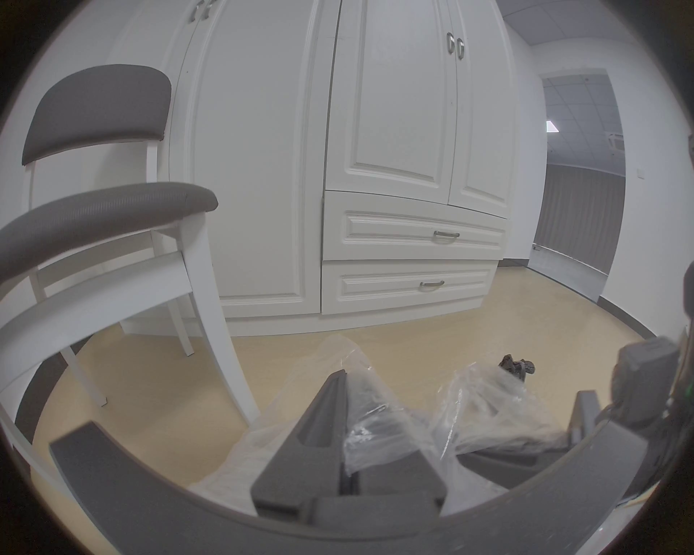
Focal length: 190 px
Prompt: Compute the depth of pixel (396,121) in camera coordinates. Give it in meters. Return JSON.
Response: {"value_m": 0.401}

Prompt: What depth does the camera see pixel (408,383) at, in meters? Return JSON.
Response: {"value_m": 0.444}

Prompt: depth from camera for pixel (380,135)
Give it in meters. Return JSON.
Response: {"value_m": 0.410}

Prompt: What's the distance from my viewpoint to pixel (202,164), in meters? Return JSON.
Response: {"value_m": 0.334}

